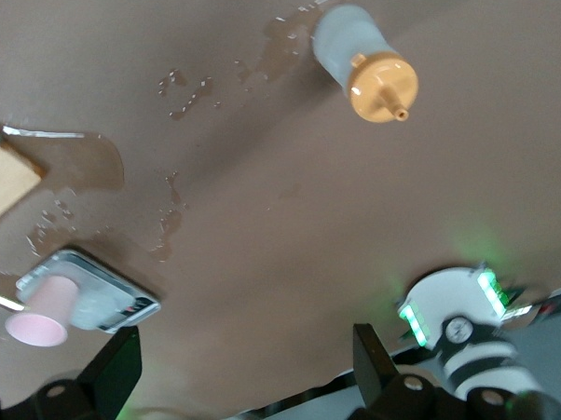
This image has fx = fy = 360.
### From the gripper's perspective, how far above or below its aim is the translucent bottle at (x=377, y=80)?
(1) 13.6cm up
(2) 13.6cm down
1

### Looking at the image, how far left or right of the fingertips is the translucent bottle at (x=377, y=80)?
(1) 9.4cm right
(2) 9.4cm left
1

